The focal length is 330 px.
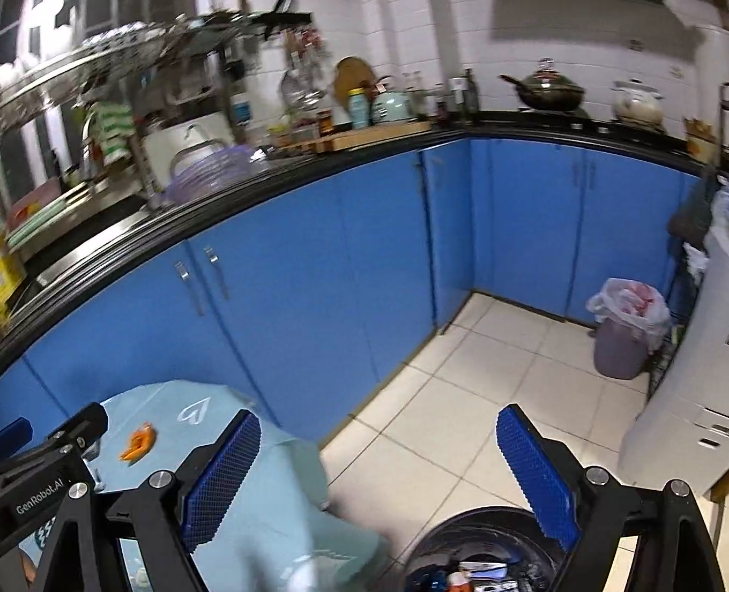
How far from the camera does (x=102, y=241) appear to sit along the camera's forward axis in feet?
2.401

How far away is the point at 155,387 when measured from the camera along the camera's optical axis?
42.9 cm

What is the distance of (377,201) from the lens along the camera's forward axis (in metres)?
0.866

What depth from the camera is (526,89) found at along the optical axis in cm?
95.4

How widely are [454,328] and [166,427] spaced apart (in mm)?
1181

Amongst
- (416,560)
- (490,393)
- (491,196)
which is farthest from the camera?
(491,196)

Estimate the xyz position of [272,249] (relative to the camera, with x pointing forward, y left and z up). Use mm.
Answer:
(665, 191, 98)

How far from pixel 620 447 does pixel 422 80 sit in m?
1.736

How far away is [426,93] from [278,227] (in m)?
1.180

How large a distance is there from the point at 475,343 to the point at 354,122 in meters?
1.101

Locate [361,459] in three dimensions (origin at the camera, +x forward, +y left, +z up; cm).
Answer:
(90.0, 1.2, -48.6)

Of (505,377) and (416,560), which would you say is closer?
(416,560)

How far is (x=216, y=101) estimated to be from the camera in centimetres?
91.7

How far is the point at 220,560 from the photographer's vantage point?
199 millimetres

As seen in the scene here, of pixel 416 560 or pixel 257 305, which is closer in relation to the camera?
pixel 416 560

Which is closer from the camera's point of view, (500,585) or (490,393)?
(500,585)

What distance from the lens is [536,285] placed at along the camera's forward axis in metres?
1.258

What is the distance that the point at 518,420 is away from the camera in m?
0.092

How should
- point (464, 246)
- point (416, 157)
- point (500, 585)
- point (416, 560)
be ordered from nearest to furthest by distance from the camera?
point (416, 560)
point (500, 585)
point (416, 157)
point (464, 246)

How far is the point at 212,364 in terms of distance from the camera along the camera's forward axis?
24.16 inches

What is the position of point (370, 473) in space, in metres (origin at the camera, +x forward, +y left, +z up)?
(0.855, -0.013, -0.510)

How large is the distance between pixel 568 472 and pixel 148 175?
3.429 feet

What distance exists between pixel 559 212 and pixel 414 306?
655 millimetres
